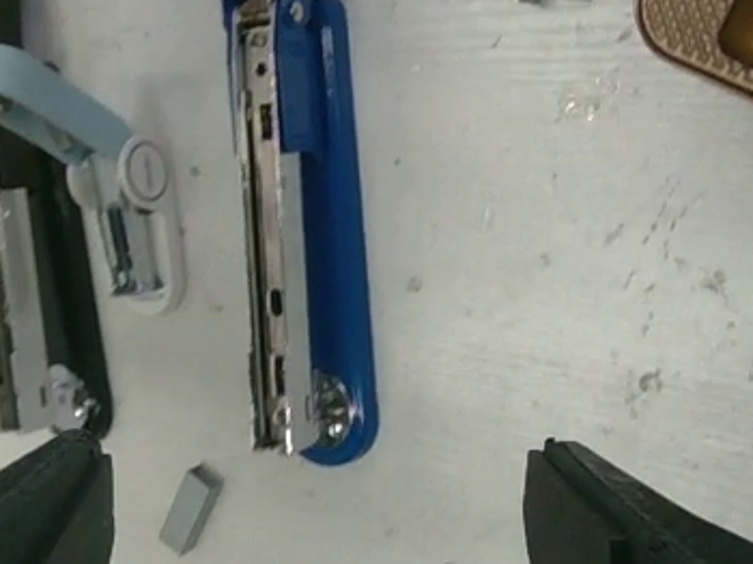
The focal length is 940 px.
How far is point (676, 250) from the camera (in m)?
0.256
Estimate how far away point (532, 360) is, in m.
0.284
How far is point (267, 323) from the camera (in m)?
0.299
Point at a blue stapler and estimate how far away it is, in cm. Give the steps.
Pixel: (287, 24)
Endpoints: (238, 145), (354, 136)
Span in the image = √((354 - 238)² + (145 - 136)²) = 116 px
Real span ≈ 3.7 cm
Distance from the camera = focal length × real span / span in the image = 940 × 3.7 / 116 = 30.0 cm
